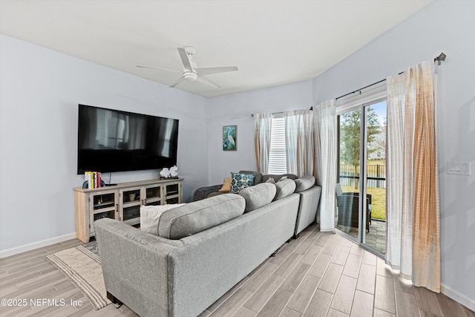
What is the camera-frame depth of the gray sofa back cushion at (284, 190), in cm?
286.3
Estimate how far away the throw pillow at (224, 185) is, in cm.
453.5
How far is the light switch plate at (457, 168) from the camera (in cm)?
189.4
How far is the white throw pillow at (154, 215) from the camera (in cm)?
168.8
